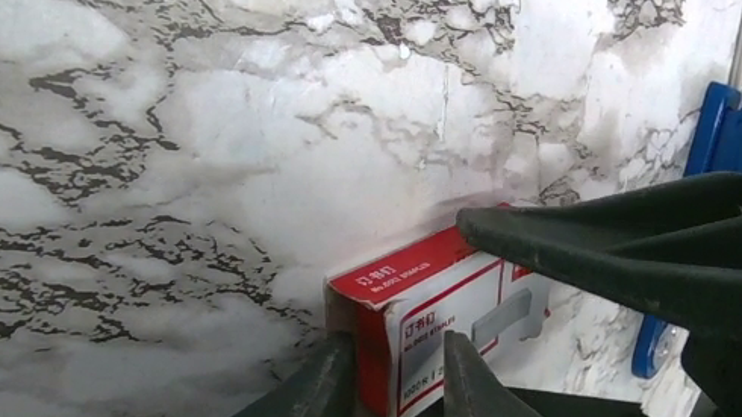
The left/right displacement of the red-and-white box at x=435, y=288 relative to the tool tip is 8 mm right.
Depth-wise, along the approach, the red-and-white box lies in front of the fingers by 10 mm.
